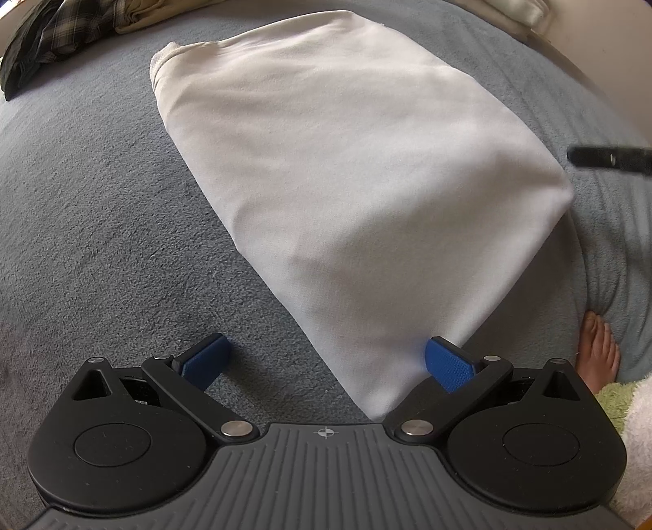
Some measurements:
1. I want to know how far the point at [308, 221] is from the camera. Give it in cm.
14.6 centimeters.
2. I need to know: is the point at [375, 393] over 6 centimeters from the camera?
Yes.
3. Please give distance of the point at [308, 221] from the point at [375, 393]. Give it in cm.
8.6 centimeters.
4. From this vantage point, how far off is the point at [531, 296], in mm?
177 millimeters.
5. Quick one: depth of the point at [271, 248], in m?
0.143 meters.
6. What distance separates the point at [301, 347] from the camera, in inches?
5.9 inches.
